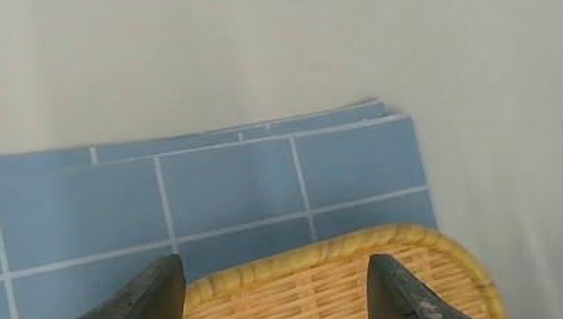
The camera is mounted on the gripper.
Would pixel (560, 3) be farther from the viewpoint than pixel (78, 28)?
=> Yep
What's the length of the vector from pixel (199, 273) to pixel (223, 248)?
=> Approximately 0.7 inches
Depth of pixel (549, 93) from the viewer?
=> Approximately 18.4 inches
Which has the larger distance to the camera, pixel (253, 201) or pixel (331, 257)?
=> Pixel (253, 201)
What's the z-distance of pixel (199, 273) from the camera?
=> Approximately 13.0 inches
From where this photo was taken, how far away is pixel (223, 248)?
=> Approximately 13.3 inches
